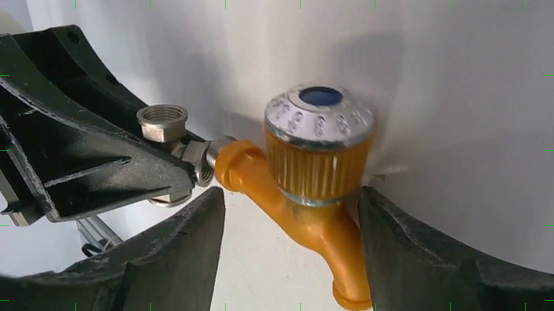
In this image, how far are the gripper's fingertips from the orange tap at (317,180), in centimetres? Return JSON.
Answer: {"value_cm": 2.8}
